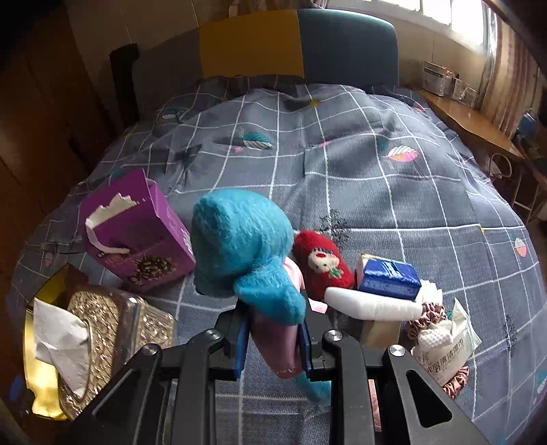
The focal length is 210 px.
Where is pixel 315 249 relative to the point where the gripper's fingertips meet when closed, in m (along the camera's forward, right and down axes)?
(0.111, 0.049, -0.024)

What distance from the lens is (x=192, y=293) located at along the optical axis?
0.834ft

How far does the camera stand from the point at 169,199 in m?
0.358

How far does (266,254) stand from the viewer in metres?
0.098

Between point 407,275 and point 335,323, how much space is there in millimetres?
97

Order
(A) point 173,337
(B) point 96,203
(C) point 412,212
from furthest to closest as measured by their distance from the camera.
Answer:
1. (C) point 412,212
2. (A) point 173,337
3. (B) point 96,203

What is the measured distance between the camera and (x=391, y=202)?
0.292m

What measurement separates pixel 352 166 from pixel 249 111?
0.311m

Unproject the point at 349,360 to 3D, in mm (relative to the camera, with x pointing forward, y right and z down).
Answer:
(60, 27, 42)

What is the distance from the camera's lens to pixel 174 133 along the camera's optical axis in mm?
427

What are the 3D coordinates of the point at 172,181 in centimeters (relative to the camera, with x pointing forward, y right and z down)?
(39.0, -20.6, -11.9)

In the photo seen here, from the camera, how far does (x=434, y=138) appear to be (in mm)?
345

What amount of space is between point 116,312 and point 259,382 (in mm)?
162

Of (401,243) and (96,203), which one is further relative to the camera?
(401,243)

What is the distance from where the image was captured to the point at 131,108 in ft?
2.353

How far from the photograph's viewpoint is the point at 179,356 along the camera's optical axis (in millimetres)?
66

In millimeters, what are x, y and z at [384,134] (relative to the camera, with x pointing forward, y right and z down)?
(345, 229, -213)

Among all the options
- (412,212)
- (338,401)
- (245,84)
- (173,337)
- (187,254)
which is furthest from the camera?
(245,84)

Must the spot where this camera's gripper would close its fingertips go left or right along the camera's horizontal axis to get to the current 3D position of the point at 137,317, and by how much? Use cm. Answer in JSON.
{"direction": "left", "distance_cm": 12.2}

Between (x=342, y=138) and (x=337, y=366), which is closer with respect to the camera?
(x=337, y=366)

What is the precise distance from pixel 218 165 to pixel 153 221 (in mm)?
264

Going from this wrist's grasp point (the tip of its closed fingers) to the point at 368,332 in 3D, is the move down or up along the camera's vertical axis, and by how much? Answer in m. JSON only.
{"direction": "down", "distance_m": 0.061}

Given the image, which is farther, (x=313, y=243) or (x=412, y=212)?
(x=412, y=212)

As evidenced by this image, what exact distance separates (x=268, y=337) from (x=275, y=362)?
0.015 meters

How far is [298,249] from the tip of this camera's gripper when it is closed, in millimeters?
141

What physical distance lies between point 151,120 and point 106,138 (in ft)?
2.787

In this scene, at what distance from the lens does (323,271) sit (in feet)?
0.720
